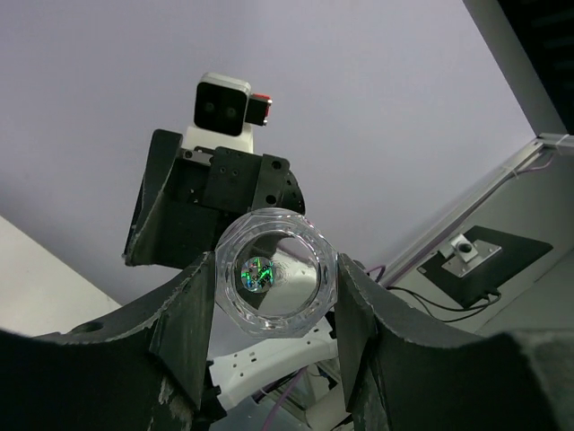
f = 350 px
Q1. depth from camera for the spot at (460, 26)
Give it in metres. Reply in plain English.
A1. The distance between the lens and the spot at (460, 26) is 0.717 m.

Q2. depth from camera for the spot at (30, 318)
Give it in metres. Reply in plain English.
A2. The distance between the lens and the spot at (30, 318) is 0.531 m.

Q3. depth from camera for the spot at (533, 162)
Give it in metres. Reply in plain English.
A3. The distance between the lens and the spot at (533, 162) is 0.832 m.

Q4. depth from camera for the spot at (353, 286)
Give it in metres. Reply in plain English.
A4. The distance between the lens and the spot at (353, 286) is 0.097 m.

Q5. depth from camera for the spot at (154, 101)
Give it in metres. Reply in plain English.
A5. The distance between the lens and the spot at (154, 101) is 0.675 m.

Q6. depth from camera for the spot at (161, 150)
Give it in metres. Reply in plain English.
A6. The distance between the lens and the spot at (161, 150) is 0.256 m.

